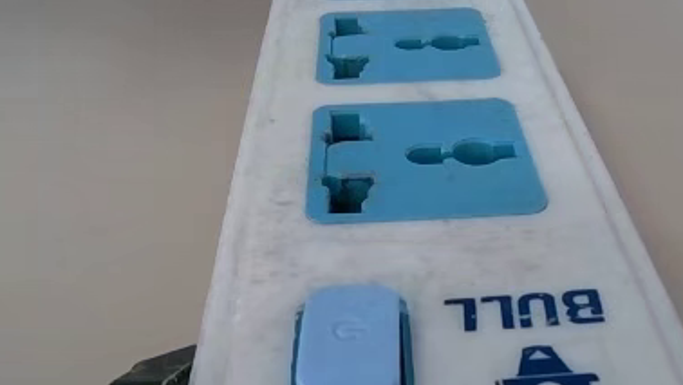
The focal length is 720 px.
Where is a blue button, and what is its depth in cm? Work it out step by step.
Location: (346, 376)
Edges: (297, 356), (400, 356)
Size in pixels = 400 - 297 = 103 px
Actual size ≈ 1.0 cm
Depth = focal length × actual size / size in pixels = 720 × 1.0 / 103 = 7.0 cm
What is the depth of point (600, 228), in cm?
9.1
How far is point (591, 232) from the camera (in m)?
0.090
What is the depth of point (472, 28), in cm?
14.2
